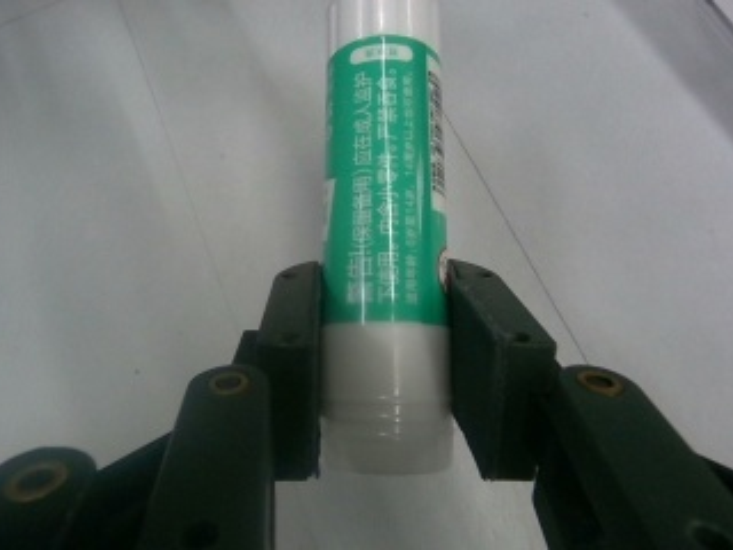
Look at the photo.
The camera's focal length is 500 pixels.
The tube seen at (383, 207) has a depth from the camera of 3.2 in.
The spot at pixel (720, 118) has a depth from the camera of 6.5 in.
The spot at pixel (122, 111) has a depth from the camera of 7.0 in.
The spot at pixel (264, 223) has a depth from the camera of 6.4 in.
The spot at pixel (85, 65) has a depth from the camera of 7.2 in.
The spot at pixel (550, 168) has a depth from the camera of 6.4 in.
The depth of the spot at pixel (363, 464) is 3.1 in.
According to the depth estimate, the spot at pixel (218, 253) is 6.4 in from the camera.
